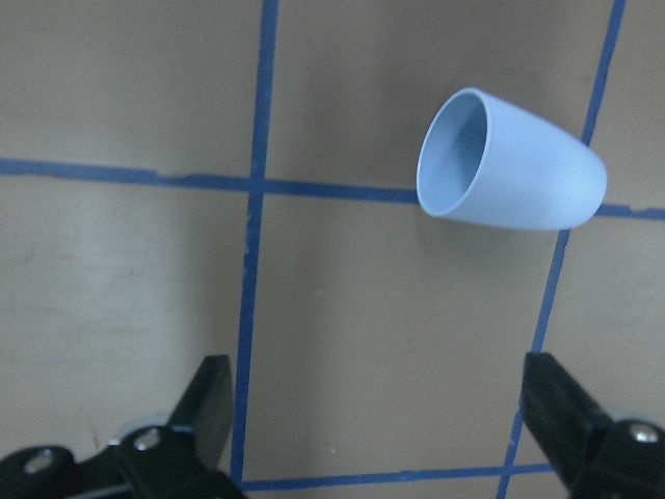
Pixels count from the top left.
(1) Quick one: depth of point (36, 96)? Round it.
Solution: around 29 centimetres
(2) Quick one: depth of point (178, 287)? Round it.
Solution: around 33 centimetres
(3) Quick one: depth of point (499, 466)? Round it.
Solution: around 43 centimetres
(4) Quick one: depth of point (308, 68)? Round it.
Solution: around 31 centimetres
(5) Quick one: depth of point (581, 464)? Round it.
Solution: around 10 centimetres
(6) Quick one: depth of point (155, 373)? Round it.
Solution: around 35 centimetres
